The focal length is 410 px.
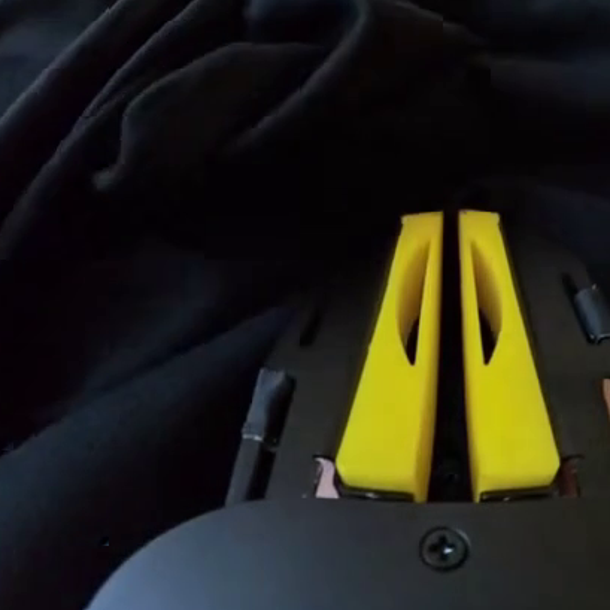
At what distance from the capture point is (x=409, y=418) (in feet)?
0.228

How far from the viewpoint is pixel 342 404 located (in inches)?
2.94

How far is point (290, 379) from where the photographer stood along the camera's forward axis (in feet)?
0.270

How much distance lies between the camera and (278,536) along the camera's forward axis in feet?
0.180

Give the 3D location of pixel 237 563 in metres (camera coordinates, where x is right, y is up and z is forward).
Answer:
(-0.011, -0.035, 0.054)

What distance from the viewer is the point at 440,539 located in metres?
0.050

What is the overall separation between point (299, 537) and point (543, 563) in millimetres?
32

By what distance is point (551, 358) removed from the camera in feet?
0.226

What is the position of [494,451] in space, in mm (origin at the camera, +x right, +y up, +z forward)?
(29, -25, 61)

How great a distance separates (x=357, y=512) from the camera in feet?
0.180

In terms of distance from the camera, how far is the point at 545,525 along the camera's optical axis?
4.5cm

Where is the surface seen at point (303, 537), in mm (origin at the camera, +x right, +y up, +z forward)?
(-2, -32, 54)

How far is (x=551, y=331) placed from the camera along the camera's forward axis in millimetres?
73
